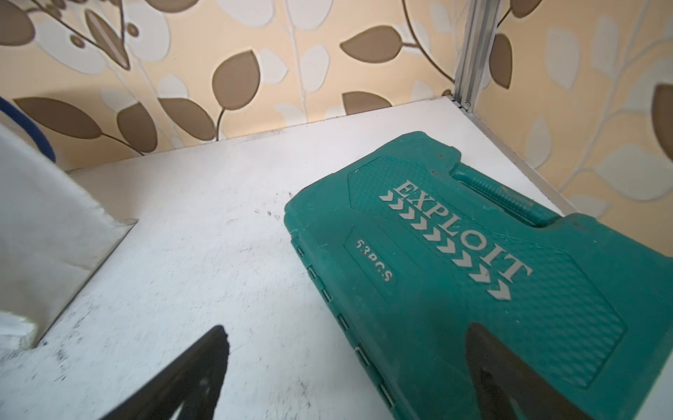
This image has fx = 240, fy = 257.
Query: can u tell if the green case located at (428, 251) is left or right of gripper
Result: right
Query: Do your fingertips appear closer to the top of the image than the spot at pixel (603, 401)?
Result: yes
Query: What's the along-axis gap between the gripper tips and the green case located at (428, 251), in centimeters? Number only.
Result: 8.4
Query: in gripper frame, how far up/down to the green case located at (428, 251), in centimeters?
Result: 2.1 down
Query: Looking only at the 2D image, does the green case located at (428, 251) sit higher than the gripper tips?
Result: yes
